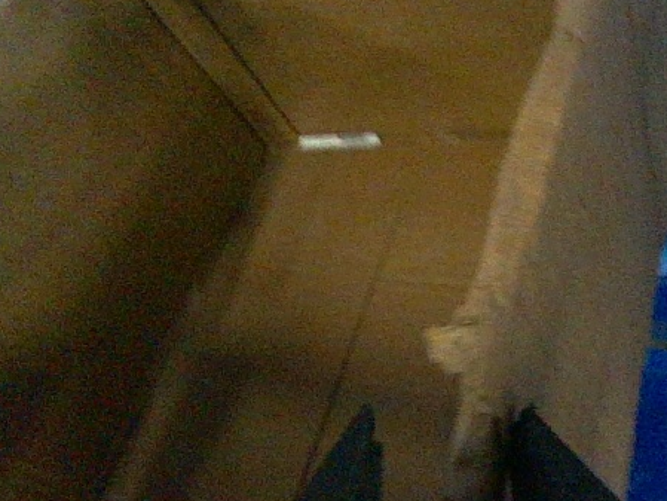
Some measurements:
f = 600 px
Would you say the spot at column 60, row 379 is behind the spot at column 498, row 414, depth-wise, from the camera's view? Yes.
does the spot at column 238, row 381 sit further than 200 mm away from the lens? Yes.
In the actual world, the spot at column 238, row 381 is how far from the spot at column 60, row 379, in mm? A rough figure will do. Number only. 92
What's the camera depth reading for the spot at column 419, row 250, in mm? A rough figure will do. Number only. 343
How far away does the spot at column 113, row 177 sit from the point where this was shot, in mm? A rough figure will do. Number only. 345
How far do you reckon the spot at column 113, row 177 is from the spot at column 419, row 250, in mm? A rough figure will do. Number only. 175
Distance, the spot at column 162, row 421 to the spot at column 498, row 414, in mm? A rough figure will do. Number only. 309
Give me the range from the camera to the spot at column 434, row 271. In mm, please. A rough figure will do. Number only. 332
